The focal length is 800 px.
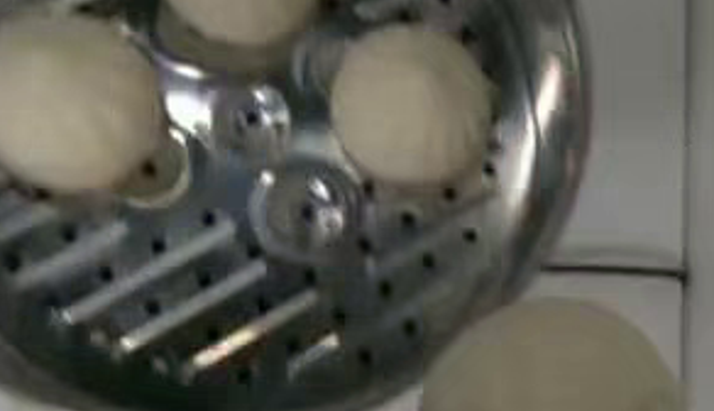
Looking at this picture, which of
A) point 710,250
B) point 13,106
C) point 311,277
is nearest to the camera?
point 13,106

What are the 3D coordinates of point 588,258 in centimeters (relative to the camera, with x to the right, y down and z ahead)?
(16.3, 3.7, 54.5)

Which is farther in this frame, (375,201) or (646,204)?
(646,204)

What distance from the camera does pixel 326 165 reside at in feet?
1.315

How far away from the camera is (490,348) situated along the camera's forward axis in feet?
0.751

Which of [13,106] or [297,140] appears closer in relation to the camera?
[13,106]

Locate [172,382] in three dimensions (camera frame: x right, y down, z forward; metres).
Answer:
(-0.079, 0.079, 0.371)

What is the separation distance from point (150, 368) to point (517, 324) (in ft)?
0.655

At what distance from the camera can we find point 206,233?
39.0cm

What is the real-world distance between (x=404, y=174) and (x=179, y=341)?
12.6 centimetres

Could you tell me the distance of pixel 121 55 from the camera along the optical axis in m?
0.367

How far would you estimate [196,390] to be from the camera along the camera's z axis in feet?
1.216

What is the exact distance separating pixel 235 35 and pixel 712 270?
367 mm

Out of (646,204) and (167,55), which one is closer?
(167,55)

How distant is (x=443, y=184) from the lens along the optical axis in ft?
1.302

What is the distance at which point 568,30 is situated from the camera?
345mm

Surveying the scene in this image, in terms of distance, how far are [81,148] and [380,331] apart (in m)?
0.150

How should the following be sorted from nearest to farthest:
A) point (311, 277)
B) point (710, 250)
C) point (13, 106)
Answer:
point (13, 106), point (311, 277), point (710, 250)

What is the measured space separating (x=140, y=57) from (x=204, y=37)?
0.154 ft

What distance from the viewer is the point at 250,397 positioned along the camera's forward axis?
370mm

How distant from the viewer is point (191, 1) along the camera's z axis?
0.391 meters

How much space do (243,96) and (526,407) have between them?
0.788ft

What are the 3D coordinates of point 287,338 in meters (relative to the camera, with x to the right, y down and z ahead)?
(-0.030, 0.062, 0.379)
